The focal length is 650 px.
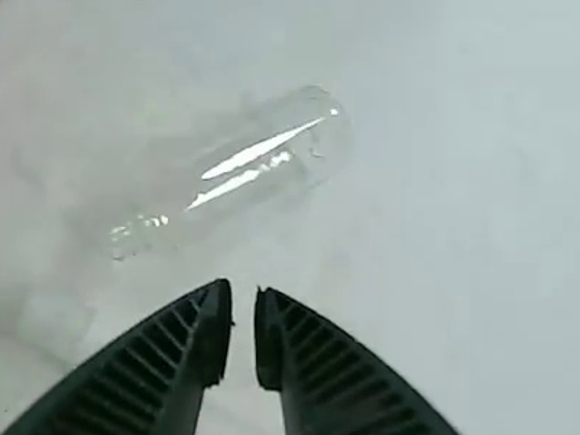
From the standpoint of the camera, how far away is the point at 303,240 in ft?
0.966

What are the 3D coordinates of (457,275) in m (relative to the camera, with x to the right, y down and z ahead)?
(0.081, 0.028, 0.319)

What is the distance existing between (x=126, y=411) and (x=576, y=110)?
0.419 meters

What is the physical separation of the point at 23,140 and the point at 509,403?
0.770 ft

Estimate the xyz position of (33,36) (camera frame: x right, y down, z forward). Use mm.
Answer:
(-122, -86, 307)

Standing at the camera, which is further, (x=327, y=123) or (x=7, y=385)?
(x=327, y=123)

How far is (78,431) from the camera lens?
0.091 metres

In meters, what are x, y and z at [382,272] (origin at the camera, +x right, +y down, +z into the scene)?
(0.043, 0.025, 0.301)

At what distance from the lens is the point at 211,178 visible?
29.7 centimetres

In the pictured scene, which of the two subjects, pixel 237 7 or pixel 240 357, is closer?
pixel 240 357

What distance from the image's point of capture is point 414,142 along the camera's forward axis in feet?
1.195

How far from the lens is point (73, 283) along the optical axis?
0.240 metres

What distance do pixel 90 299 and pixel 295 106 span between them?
157mm

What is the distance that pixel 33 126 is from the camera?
272 millimetres

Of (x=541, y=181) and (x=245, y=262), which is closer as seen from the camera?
(x=245, y=262)

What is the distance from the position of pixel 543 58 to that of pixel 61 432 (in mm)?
447

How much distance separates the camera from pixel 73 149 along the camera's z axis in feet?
0.896

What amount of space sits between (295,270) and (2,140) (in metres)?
0.133

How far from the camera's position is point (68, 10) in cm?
32.4

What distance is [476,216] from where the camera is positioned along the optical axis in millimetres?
350

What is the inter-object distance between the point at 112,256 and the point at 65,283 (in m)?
0.022
